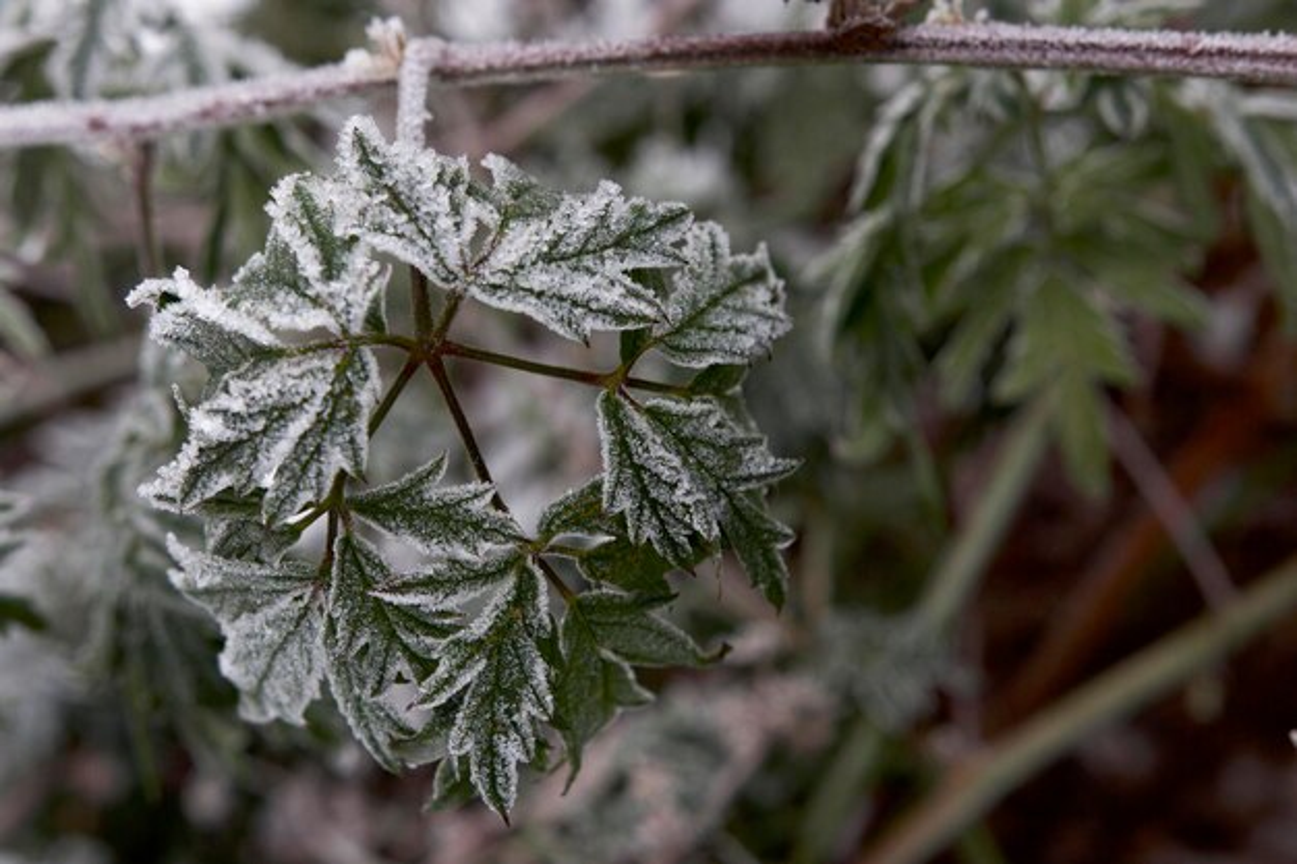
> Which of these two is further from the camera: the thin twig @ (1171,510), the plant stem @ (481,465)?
The thin twig
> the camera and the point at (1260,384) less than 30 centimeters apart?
No
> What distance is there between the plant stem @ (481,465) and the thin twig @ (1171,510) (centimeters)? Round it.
39 centimeters
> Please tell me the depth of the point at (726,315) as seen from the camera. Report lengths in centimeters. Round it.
32 centimeters
